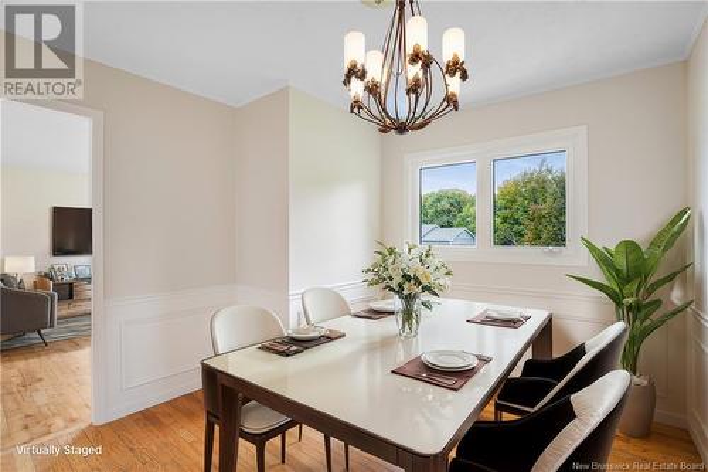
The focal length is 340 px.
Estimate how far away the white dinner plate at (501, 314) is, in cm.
213.7
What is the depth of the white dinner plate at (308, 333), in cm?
175.0
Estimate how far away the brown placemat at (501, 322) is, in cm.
204.4
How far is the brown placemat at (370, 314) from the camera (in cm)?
228.1
